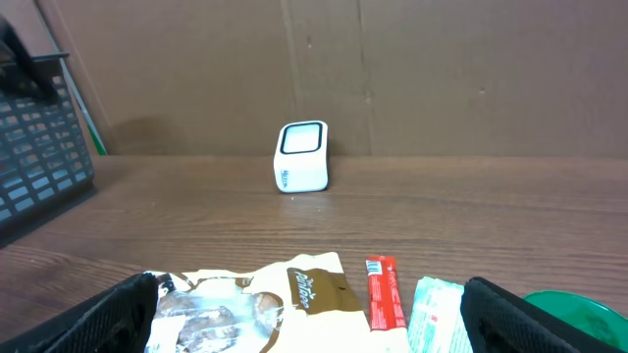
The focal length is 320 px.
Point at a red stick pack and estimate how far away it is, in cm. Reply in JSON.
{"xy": [387, 313], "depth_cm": 26.9}
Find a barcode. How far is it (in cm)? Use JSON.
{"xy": [374, 265], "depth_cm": 34.9}
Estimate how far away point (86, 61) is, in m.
0.834
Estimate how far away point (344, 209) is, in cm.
47.5
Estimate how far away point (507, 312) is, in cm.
7.3
